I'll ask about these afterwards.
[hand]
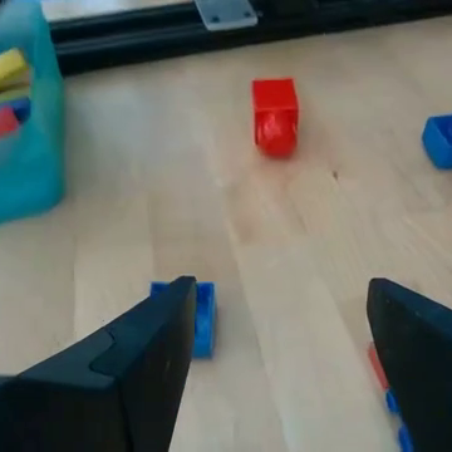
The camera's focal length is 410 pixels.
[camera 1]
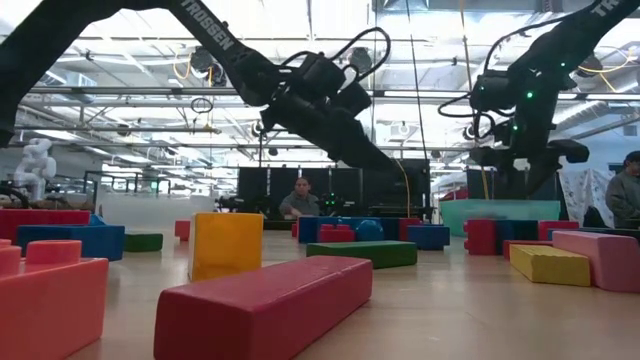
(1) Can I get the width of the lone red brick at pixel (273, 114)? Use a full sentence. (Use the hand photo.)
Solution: The real width of the lone red brick at pixel (273, 114) is roughly 30 mm.
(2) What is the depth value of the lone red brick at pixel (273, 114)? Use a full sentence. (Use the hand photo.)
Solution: The picture puts the lone red brick at pixel (273, 114) at a depth of 279 mm.
